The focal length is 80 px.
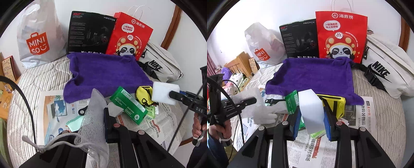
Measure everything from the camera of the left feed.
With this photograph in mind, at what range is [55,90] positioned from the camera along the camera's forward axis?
0.730 feet

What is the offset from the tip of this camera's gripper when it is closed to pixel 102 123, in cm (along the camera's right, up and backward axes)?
(0.1, -1.0, 3.1)

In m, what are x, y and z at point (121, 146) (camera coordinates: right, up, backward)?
(0.016, -0.047, -0.053)

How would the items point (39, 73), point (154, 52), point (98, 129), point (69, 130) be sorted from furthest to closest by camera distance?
point (154, 52) → point (39, 73) → point (69, 130) → point (98, 129)

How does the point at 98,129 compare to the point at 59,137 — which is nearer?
the point at 59,137

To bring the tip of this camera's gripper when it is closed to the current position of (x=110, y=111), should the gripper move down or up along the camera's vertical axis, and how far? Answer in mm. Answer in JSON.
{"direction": "down", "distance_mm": 23}

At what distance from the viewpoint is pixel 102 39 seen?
0.34m

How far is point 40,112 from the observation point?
0.17 m

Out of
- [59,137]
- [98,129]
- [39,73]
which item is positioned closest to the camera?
[59,137]

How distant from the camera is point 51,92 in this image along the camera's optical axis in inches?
8.43

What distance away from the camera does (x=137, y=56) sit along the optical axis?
44.7 centimetres

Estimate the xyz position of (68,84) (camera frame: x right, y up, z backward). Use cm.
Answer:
(-9.3, 1.4, -20.5)

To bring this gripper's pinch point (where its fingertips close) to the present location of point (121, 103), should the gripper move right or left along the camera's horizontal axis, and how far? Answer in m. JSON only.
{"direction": "right", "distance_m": 0.058}

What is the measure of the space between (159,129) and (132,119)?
12.0 centimetres

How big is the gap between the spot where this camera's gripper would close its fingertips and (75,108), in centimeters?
10.7

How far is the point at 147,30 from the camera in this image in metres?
0.31

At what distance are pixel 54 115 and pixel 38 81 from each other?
0.523ft

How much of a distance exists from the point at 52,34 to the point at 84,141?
0.33 meters

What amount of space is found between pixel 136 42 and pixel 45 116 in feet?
1.74

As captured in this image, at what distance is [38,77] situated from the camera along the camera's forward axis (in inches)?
9.15

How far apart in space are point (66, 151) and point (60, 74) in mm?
281

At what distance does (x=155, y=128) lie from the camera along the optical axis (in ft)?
0.67

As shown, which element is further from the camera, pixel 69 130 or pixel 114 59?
pixel 114 59

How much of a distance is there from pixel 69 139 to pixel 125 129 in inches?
2.35

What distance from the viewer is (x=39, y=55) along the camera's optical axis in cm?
22.7

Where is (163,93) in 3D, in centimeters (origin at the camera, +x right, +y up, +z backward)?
(15.8, -1.1, -16.1)

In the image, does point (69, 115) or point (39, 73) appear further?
point (39, 73)
